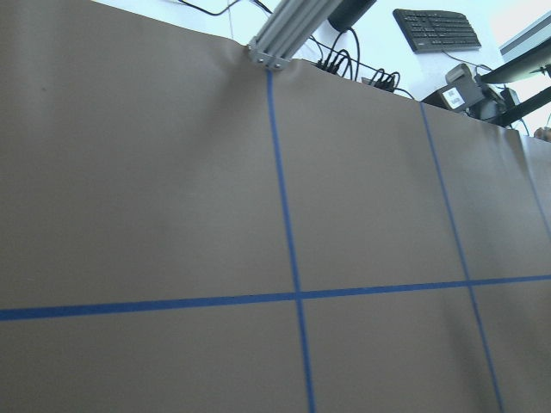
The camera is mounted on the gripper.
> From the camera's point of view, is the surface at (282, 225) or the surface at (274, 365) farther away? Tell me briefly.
Looks like the surface at (282, 225).
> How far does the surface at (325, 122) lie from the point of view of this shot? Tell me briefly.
0.683m from the camera.
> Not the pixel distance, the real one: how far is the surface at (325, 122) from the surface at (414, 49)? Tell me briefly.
Looks like 0.659m.
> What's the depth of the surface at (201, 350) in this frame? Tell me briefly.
0.439m.
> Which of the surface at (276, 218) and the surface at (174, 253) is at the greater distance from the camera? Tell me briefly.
I'd go with the surface at (276, 218).
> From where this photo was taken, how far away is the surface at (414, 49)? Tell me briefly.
It's about 1.164m away.
